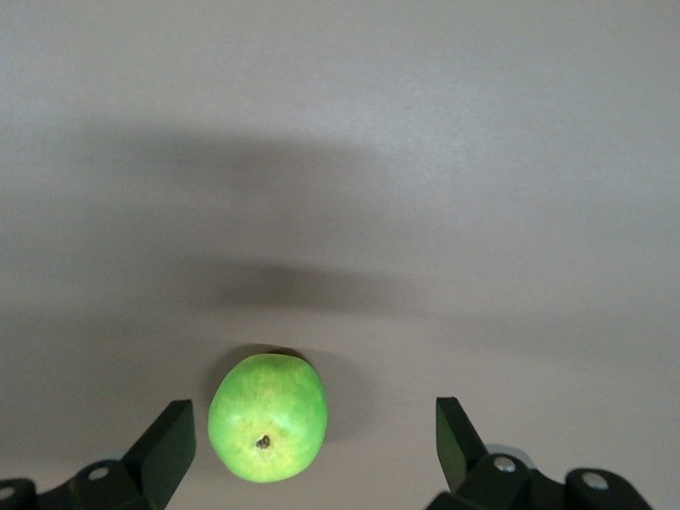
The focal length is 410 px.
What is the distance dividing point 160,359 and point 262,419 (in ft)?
0.359

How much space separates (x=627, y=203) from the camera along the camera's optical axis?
0.931 feet

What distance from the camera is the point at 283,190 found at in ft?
0.910

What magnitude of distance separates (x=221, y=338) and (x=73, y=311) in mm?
109

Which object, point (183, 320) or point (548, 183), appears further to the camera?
point (183, 320)

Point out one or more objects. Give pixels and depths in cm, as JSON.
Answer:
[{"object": "green apple", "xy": [268, 418], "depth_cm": 24.8}]

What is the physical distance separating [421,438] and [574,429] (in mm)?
125

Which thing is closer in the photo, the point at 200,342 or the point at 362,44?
the point at 362,44

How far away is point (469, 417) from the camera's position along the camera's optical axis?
32.6cm

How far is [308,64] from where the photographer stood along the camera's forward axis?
25.7cm

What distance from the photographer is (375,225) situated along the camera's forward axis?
0.935 feet

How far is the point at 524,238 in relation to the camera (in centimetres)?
28.9

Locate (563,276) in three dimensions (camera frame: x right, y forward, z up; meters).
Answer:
(0.161, 0.297, -0.015)

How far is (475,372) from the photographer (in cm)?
31.6

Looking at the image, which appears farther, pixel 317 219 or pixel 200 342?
pixel 200 342

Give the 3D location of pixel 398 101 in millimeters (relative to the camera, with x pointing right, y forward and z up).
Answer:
(36, 264, 100)

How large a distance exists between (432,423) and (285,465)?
130 millimetres

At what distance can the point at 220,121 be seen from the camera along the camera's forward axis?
0.871ft
